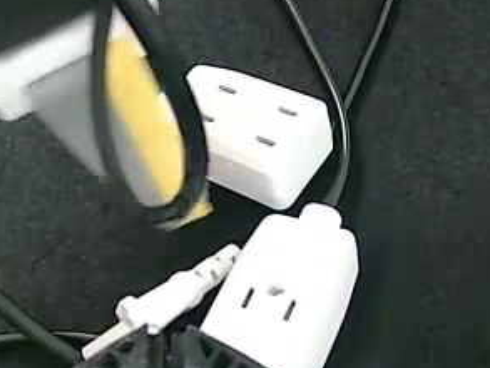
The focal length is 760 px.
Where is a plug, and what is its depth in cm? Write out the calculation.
Pixel: (268, 131)
Edge pixels: (234, 189), (270, 82)
Size in pixels = √((270 − 234)² + (189 − 82)²) = 113 px
Physical size ≈ 3.4 cm
Depth = focal length × physical size ÷ size in pixels = 760 × 3.4 ÷ 113 = 22.9 cm
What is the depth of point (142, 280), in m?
0.22
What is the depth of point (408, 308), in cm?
21.0
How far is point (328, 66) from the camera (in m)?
0.25
